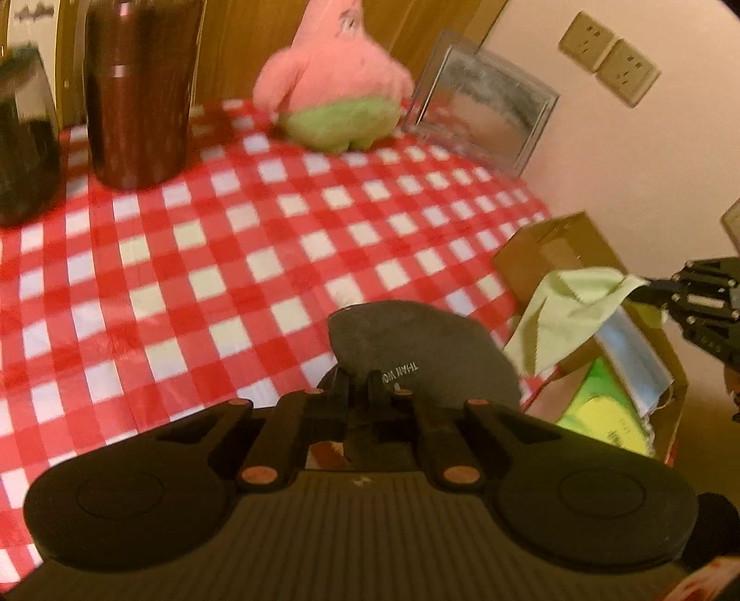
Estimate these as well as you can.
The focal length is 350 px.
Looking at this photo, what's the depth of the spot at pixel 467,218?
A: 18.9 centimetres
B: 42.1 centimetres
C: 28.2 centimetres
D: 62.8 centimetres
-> B
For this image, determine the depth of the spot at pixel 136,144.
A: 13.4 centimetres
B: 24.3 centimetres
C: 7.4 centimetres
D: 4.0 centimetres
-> B
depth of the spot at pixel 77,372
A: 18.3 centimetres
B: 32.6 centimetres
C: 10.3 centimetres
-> A
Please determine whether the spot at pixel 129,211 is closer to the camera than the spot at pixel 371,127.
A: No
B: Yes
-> B
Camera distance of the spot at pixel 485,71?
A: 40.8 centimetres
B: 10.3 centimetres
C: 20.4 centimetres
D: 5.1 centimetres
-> A
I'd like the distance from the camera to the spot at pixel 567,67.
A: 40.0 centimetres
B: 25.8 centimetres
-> A
